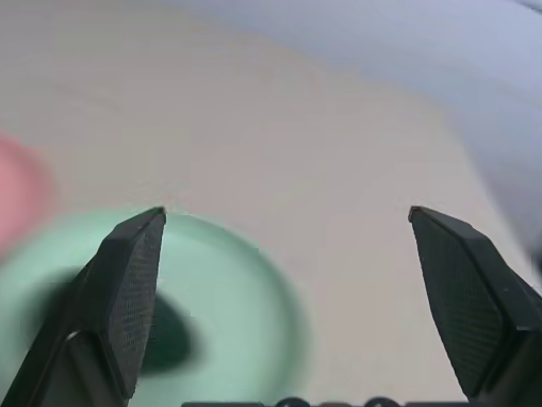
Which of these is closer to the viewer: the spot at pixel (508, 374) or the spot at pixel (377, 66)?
spot at pixel (508, 374)
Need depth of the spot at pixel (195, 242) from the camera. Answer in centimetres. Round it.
32
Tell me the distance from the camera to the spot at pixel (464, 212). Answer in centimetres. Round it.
54
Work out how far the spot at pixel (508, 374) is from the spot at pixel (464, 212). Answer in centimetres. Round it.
50
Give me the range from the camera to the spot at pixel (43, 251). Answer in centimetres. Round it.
26
